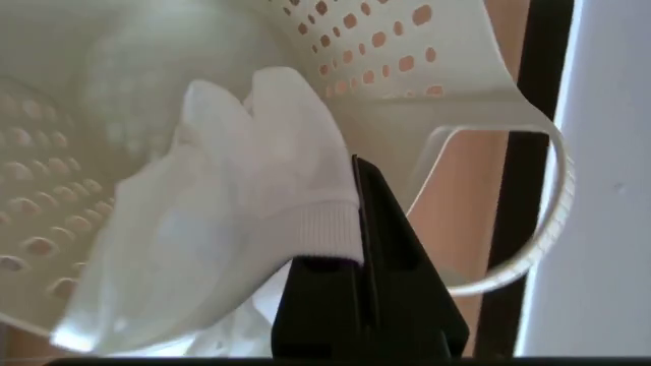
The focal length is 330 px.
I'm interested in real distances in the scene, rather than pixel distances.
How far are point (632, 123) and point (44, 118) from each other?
0.75 meters

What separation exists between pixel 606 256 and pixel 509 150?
22.3cm

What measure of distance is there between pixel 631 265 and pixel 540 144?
248mm

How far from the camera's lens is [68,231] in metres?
0.26

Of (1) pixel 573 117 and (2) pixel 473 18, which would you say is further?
(1) pixel 573 117

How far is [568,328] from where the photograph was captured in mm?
521

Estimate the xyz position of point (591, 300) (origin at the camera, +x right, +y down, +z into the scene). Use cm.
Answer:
(41.3, 17.9, 49.7)

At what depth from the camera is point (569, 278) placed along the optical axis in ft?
1.74

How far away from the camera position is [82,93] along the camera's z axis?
36.4 centimetres

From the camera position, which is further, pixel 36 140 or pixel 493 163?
pixel 493 163

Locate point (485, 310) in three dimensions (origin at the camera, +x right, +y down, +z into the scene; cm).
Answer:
(32.5, 25.3, 64.8)

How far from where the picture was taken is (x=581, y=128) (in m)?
0.55

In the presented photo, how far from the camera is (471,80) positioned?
0.880 feet

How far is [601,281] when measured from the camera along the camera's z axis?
488 mm

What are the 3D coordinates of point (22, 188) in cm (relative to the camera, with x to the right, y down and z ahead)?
(-23.2, 0.4, 25.2)

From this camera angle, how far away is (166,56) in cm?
40.0

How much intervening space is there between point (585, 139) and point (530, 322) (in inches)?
13.03

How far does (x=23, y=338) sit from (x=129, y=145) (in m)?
0.30

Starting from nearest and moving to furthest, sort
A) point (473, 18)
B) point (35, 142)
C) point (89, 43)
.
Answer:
point (473, 18) < point (35, 142) < point (89, 43)

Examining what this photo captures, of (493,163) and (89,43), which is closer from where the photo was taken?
(89,43)

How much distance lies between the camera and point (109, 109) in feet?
1.24

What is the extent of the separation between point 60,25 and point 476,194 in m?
0.64

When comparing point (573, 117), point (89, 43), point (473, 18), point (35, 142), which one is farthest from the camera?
point (573, 117)
